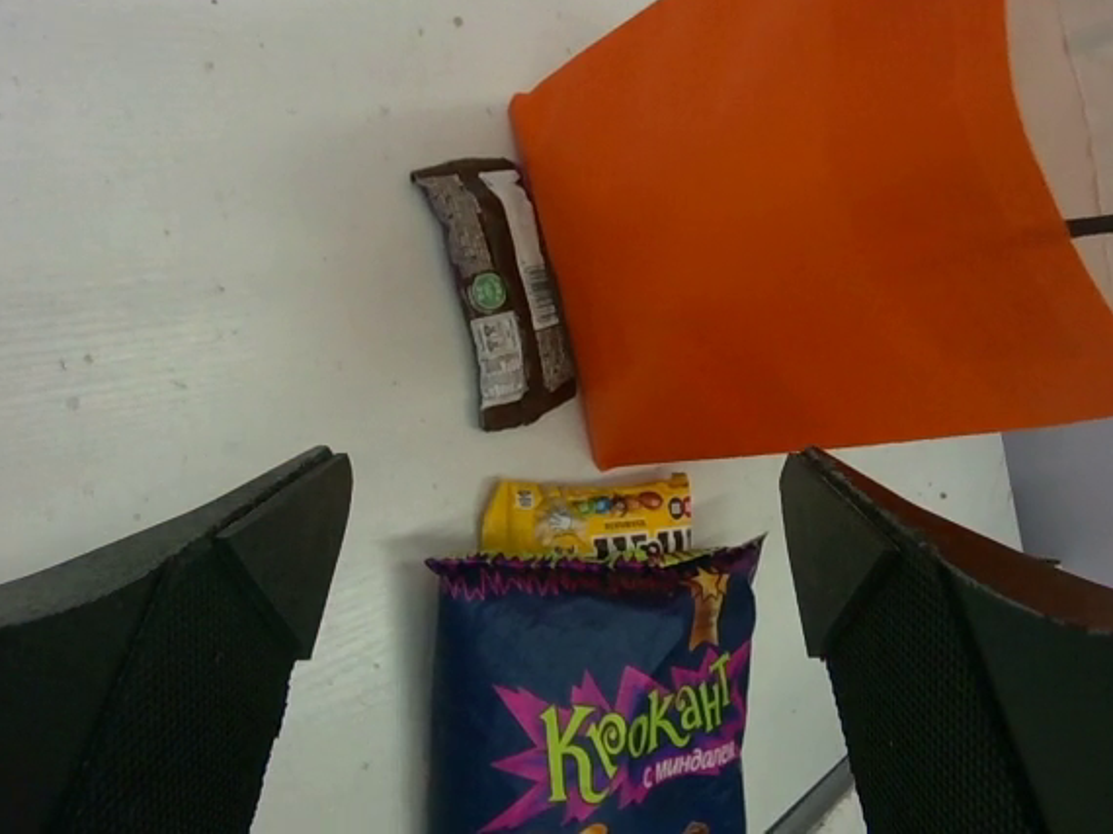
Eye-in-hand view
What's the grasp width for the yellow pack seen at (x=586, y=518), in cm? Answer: 3.6 cm
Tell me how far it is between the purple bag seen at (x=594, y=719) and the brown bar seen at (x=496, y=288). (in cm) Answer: 19.7 cm
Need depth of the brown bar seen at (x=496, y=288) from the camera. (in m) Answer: 0.356 m
